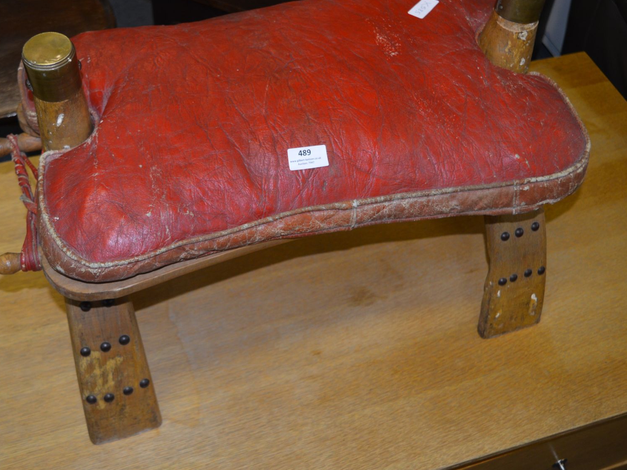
From the red braided cord at (31,207) to the red leather cushion at (300,96) it is 27.7 centimeters.
Measured from the camera, the red leather cushion at (300,96) is 105.2 centimeters away.
The camera sees the red braided cord at (31,207) at a depth of 104.9 centimeters.
Along the camera's viewing axis, the brass cap on post at (51,67) is 97.0 centimeters out.
The depth of point (505,267) is 119.1 centimeters.
